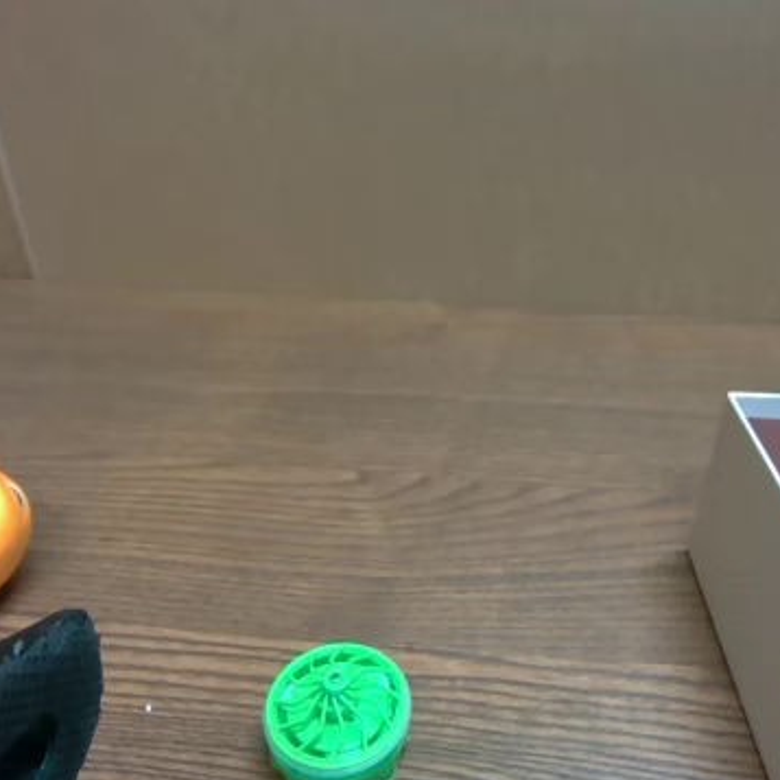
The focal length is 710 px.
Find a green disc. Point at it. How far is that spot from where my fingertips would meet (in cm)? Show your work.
Where the fingertips would meet: at (445, 646), depth: about 9.5 cm
Green disc: at (339, 708), depth: about 24.2 cm
Ahead = object depth - fingertip depth = 24.2 - 9.5 = 14.7 cm
Right of the fingertips: about -3.8 cm
Down from the fingertips: about 7.4 cm
Total distance = sqrt(ahead^2 + right^2 + down^2) = sqrt(14.7^2 + (-3.8)^2 + 7.4^2) = 16.9 cm
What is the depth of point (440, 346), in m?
0.540
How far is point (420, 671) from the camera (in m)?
0.286
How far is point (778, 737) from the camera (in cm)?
24.4
